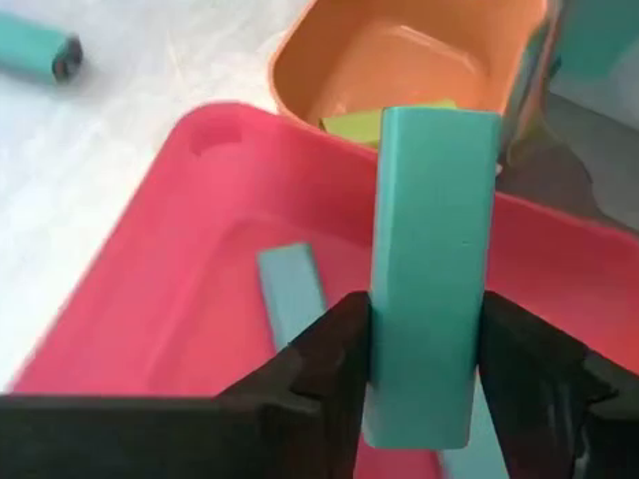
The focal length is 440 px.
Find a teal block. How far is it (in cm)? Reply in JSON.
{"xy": [438, 151], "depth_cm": 8.9}
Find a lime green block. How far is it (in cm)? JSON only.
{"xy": [356, 127], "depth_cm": 22.5}
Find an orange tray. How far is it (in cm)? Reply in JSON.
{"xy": [389, 45], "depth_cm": 27.7}
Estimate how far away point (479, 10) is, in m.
0.260
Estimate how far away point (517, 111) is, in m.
0.208
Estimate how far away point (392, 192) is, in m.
0.090
